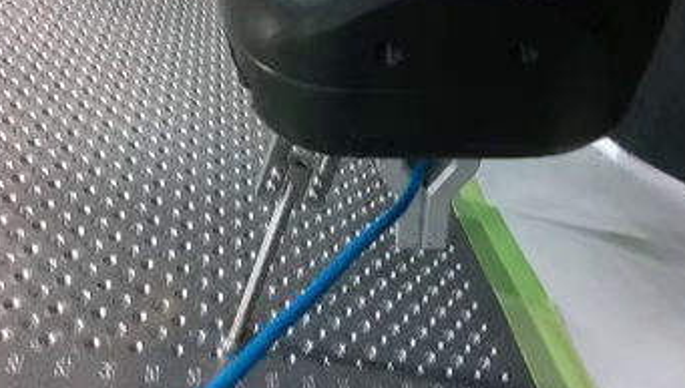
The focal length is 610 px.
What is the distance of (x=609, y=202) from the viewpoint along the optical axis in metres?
0.664

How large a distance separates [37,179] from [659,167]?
0.759 metres

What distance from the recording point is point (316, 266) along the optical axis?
0.406 metres

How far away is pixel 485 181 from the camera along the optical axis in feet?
1.940

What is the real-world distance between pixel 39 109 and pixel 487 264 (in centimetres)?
34.6

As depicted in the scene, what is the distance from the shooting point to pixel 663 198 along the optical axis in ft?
2.418

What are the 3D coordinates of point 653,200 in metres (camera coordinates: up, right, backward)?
(-0.007, 0.377, -0.723)

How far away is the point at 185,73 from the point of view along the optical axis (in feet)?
1.830

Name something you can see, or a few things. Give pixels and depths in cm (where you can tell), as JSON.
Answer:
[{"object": "blue cable", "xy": [310, 294]}, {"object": "thin metal post", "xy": [264, 264], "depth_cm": 30.0}]

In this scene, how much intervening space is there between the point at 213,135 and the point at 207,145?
0.053ft

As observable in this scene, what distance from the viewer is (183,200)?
1.365 feet

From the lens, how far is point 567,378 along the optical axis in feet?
1.311

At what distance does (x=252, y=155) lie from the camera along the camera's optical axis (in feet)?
1.591

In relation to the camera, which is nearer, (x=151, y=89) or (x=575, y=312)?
(x=575, y=312)

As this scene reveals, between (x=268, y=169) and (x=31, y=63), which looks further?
(x=31, y=63)

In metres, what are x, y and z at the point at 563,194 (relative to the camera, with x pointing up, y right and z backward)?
(0.000, 0.236, -0.641)

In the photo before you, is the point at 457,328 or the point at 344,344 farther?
the point at 457,328

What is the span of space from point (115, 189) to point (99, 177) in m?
0.015
